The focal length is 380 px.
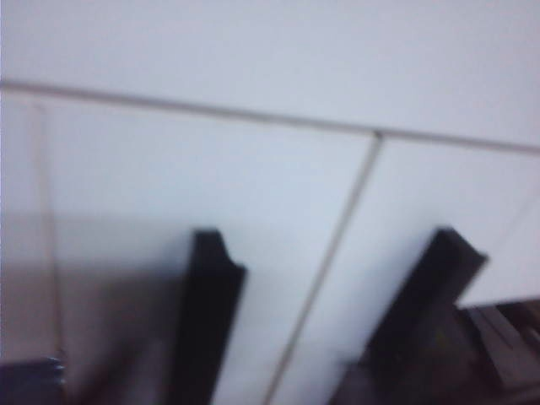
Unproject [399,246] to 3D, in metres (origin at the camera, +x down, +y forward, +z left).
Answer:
(0.013, 0.116, -0.037)

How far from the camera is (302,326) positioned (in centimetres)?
12.4

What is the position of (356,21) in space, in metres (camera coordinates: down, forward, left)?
(-0.035, 0.073, -0.015)

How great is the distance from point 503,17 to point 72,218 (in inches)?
3.96

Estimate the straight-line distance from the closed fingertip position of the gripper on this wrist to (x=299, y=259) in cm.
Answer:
2.9

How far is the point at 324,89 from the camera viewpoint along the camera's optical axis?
79 mm

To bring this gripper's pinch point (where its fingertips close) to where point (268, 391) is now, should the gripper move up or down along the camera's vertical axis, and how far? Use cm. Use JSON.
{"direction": "down", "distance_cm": 3.1}

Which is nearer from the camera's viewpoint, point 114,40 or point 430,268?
point 114,40

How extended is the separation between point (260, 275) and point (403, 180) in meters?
0.046

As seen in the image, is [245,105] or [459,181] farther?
[459,181]

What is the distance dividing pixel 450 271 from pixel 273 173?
2.47 inches

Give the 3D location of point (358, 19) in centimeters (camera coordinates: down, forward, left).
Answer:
(-3.5, 7.3, -1.5)

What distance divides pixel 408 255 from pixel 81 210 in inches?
3.63

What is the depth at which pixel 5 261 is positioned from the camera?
3.14 inches

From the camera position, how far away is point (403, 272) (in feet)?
0.409

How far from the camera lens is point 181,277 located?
9.6 cm

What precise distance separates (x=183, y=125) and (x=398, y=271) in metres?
0.084

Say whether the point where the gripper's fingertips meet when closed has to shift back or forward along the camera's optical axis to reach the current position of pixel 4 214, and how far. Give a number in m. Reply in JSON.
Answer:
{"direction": "back", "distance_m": 0.021}

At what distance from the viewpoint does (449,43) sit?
82mm

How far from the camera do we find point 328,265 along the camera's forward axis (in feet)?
0.363

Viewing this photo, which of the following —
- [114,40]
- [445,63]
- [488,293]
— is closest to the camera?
[114,40]

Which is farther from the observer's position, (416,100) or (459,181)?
(459,181)

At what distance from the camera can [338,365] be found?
14.6 cm

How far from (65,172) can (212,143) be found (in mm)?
28

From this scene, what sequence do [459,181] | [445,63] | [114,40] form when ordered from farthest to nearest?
[459,181]
[445,63]
[114,40]

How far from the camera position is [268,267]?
103 mm

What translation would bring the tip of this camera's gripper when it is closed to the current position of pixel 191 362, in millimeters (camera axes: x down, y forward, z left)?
(2, 2, 12)
